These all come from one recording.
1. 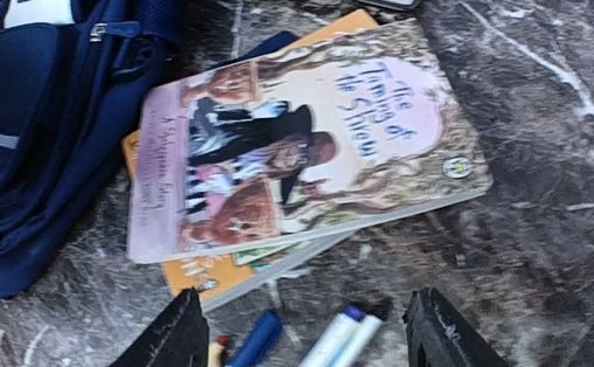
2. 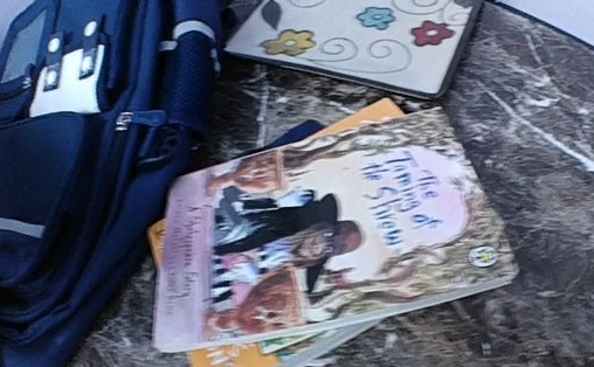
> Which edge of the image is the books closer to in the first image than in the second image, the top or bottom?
top
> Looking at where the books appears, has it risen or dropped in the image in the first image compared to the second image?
risen
